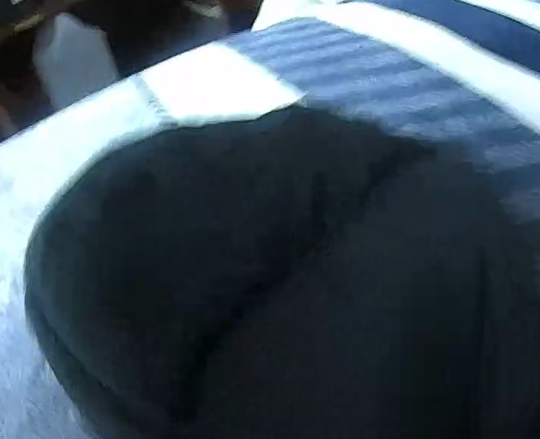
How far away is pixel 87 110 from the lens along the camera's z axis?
27.4cm

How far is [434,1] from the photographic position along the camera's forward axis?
1.268ft

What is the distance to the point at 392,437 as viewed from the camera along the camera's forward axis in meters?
0.09

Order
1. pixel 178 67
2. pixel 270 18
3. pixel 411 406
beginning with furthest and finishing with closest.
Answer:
pixel 270 18
pixel 178 67
pixel 411 406

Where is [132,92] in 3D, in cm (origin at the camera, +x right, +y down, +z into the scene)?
(-8.8, -8.5, 28.3)

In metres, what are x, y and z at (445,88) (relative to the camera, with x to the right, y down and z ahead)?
(0.087, -0.074, 0.228)

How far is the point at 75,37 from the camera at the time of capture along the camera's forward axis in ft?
2.96

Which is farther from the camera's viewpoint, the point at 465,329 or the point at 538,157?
the point at 538,157

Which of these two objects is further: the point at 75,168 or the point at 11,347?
the point at 75,168

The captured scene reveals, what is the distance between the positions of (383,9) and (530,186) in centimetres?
27.7

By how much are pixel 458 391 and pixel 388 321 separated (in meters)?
0.02

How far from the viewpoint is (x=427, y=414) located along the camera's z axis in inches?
3.48

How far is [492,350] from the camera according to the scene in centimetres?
9.8

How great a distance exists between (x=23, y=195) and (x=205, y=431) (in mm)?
161

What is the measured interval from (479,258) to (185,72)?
9.28 inches

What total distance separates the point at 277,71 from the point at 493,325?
0.684 feet

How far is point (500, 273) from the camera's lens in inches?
4.55

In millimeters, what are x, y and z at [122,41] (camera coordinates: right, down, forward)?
(-388, -486, 1118)

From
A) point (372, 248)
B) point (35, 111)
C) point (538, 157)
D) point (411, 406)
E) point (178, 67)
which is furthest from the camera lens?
point (35, 111)

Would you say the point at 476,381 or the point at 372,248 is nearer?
the point at 476,381

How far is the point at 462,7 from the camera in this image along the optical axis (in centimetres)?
36.6

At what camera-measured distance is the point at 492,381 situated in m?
0.09

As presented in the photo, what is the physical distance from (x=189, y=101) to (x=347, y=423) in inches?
7.99
